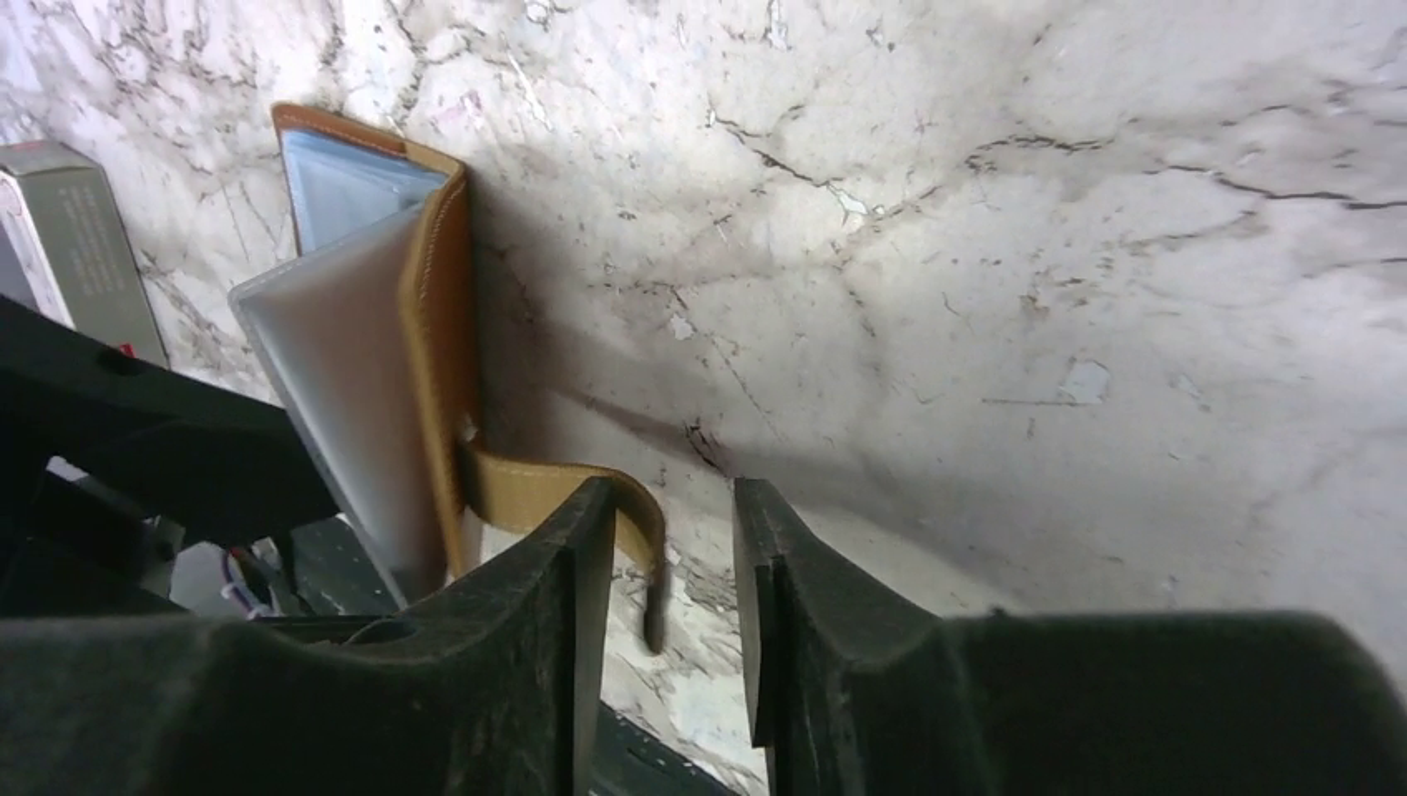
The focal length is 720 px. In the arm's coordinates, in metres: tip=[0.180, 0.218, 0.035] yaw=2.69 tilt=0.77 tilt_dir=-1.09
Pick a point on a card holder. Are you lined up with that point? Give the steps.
Card holder: at (369, 302)
Going straight down, the gripper lands at: (739, 448)
Error right in the image ≈ -0.068 m
Error up in the image ≈ 0.034 m
Image right, in the arm's axes = (cos(yaw), sin(yaw)) = (cos(2.69), sin(2.69)) = (-0.900, 0.436)
Image up, in the arm's axes = (-sin(yaw), cos(yaw)) = (-0.436, -0.900)
Move = error right × image right + error up × image up = -0.068 × (-0.900, 0.436) + 0.034 × (-0.436, -0.900) = (0.046, -0.060) m
Target = tip + move = (0.180, 0.218) + (0.046, -0.060) = (0.226, 0.158) m
Distance to move = √(0.046² + (-0.060)²) = 0.076 m
Lined up (within 0.02 m)? 0.076 ≥ 0.02, so no
